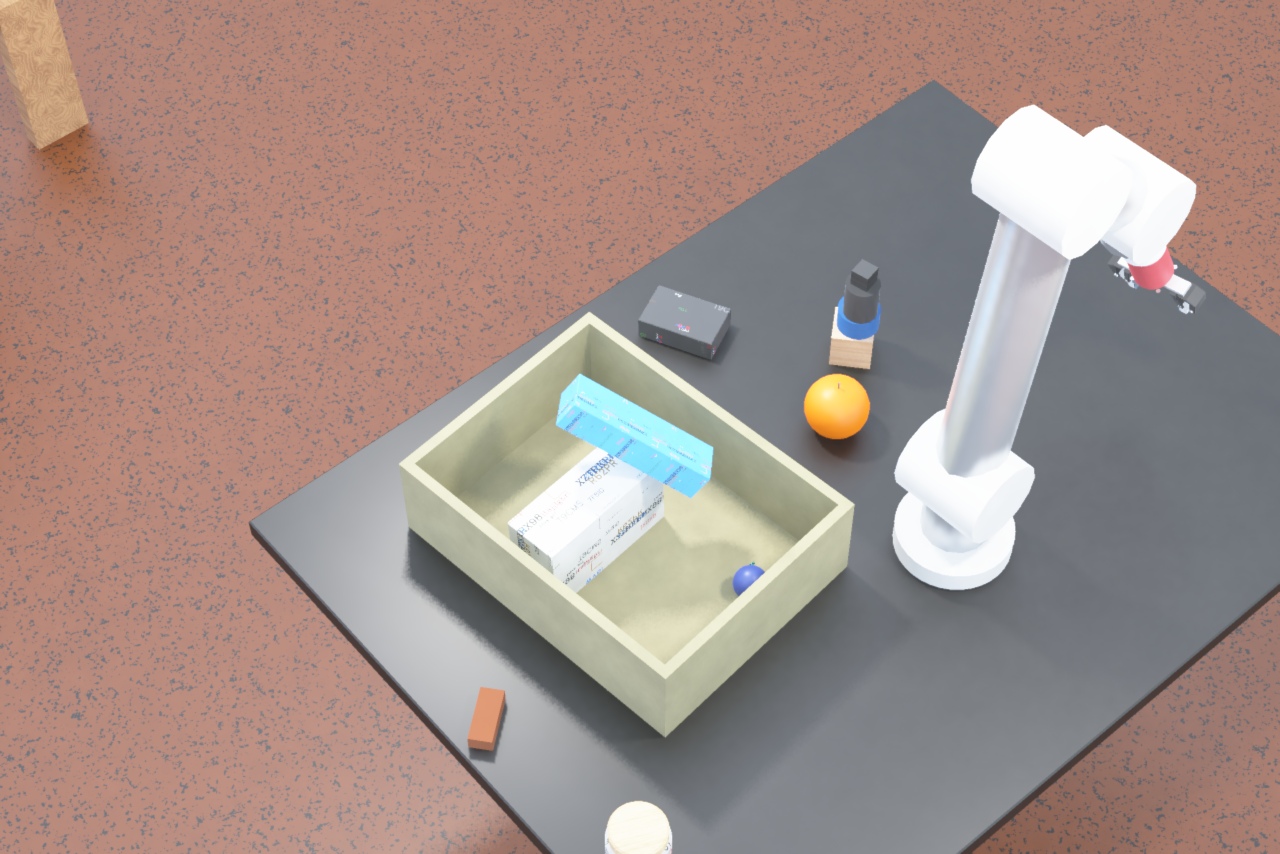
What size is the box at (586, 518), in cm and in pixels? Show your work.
Actual span ≈ 15.6 cm
Endpoints: (538, 561), (641, 471)
Span in the image = sqrt((641 - 538)^2 + (561 - 471)^2) = 137 px
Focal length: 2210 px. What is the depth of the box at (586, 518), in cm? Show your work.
Distance = focal length * actual span / span in the image = 2210 * 15.6 / 137 = 251.6 cm
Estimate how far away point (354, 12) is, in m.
4.080
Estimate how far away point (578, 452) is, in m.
2.584
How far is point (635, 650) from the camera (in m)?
2.282
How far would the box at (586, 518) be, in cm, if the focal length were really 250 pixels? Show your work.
Distance = focal length * actual span / span in the image = 250 * 15.6 / 137 = 28.5 cm
